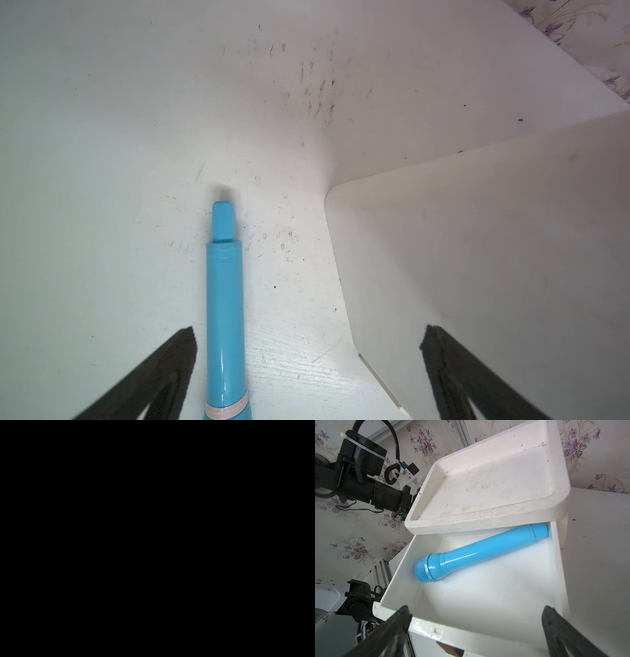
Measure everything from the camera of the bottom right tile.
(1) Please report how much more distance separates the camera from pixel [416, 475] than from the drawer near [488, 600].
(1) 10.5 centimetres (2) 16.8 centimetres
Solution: 2
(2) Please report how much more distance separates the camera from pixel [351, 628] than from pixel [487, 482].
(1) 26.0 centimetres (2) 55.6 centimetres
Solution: 1
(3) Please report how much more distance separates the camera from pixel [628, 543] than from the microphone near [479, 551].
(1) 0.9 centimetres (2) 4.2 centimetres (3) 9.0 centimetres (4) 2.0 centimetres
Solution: 3
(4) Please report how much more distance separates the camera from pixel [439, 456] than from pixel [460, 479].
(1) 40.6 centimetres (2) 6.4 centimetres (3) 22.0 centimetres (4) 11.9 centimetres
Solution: 1
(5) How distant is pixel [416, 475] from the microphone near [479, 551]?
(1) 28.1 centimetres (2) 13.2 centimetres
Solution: 1
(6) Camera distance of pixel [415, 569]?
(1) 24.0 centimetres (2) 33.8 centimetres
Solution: 1
